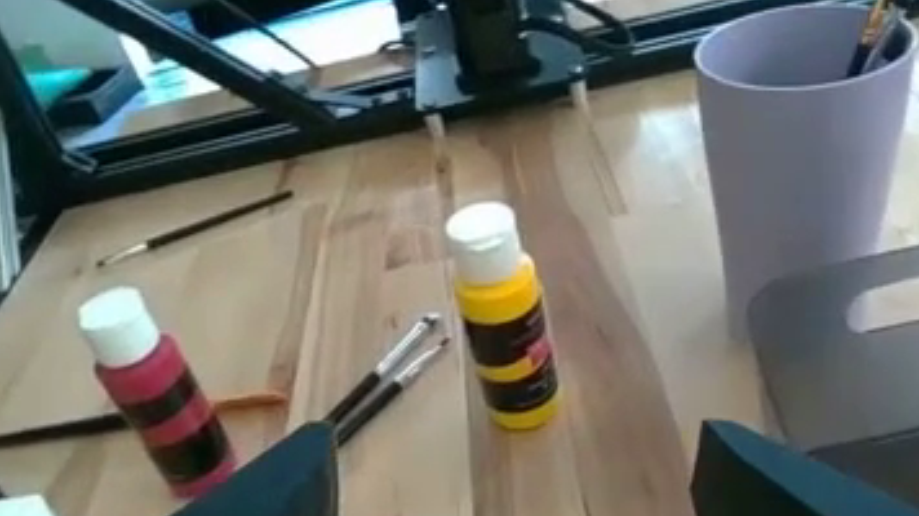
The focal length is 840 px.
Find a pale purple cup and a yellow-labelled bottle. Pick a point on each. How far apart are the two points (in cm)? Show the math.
Pale purple cup: pixel (804, 125), depth ≈ 28.3 cm
Yellow-labelled bottle: pixel (499, 292), depth ≈ 31.9 cm
Difference across the image ≈ 11.6 cm
Depth difference = 31.9 - 28.3 = 3.6 cm
Total distance = √(difference across the image² + depth difference²) = √(11.6² + 3.6²) = 12.1 cm
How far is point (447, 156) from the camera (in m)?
0.575
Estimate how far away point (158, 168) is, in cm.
63.8
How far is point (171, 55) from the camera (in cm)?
58.3
